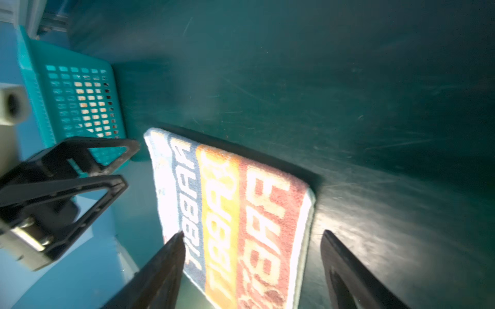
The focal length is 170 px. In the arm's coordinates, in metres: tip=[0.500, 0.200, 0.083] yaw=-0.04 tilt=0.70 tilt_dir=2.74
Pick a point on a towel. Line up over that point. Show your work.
Towel: pixel (241, 207)
Where the gripper would land: (290, 198)
Offset right in the picture ≈ -0.051 m
Offset up in the picture ≈ -0.028 m
Picture right, in the arm's axes = (cos(yaw), sin(yaw)) = (cos(-0.04), sin(-0.04)) = (0.999, -0.040)
Picture up, in the arm's axes = (-sin(yaw), cos(yaw)) = (0.040, 0.999)
Move = offset right × picture right + offset up × picture up = -0.051 × (0.999, -0.040) + (-0.028) × (0.040, 0.999) = (-0.052, -0.026) m
Goal = tip + move = (0.500, 0.200) + (-0.052, -0.026) = (0.448, 0.174) m
Distance to move = √((-0.052)² + (-0.026)²) = 0.058 m
Lined up to begin with (within 0.02 m)? 0.058 ≥ 0.02, so no
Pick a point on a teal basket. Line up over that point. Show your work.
Teal basket: pixel (69, 80)
Where the gripper would land: (290, 198)
Offset right in the picture ≈ -0.346 m
Offset up in the picture ≈ 0.098 m
Picture right, in the arm's axes = (cos(yaw), sin(yaw)) = (cos(-0.04), sin(-0.04)) = (0.999, -0.040)
Picture up, in the arm's axes = (-sin(yaw), cos(yaw)) = (0.040, 0.999)
Move = offset right × picture right + offset up × picture up = -0.346 × (0.999, -0.040) + 0.098 × (0.040, 0.999) = (-0.342, 0.112) m
Goal = tip + move = (0.500, 0.200) + (-0.342, 0.112) = (0.158, 0.312) m
Distance to move = √((-0.342)² + 0.112²) = 0.360 m
Lined up to begin with (within 0.02 m)? 0.360 ≥ 0.02, so no
